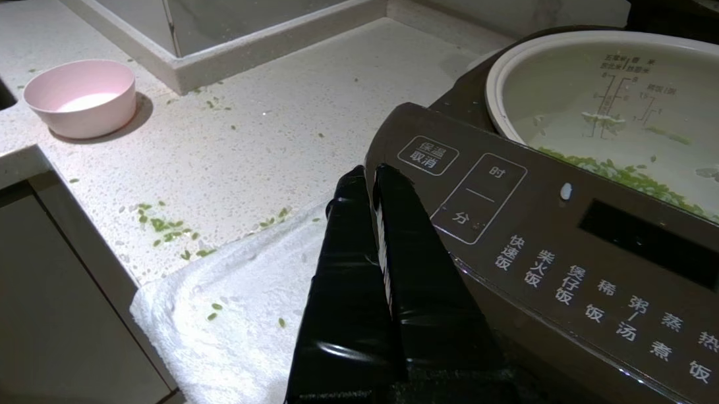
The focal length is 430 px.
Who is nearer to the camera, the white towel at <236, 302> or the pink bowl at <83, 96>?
The white towel.
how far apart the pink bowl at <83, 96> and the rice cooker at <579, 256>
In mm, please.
587 mm.
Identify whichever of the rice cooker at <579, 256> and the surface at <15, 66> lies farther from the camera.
The surface at <15, 66>.
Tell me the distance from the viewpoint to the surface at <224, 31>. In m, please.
0.559 m.
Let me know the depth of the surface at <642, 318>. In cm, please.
13.2 cm.
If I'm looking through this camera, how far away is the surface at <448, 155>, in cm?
18.2 cm.
